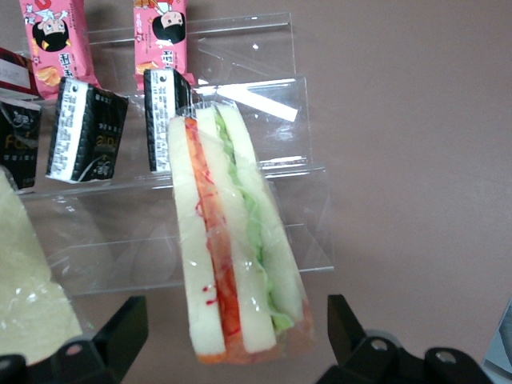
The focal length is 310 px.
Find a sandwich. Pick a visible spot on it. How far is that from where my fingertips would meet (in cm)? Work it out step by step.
Where the fingertips would meet: pixel (240, 298), depth ≈ 15.5 cm
Sandwich: pixel (250, 315), depth ≈ 12.1 cm
Ahead = object depth − fingertip depth = 12.1 − 15.5 = -3.4 cm
Right of the fingertips ≈ 0.6 cm
Down from the fingertips ≈ -0.5 cm
Distance = √(ahead² + right² + down²) = √((-3.4)² + 0.6² + (-0.5)²) = 3.5 cm
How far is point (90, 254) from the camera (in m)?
0.37
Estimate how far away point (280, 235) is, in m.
0.15
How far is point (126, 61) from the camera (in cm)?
35.0
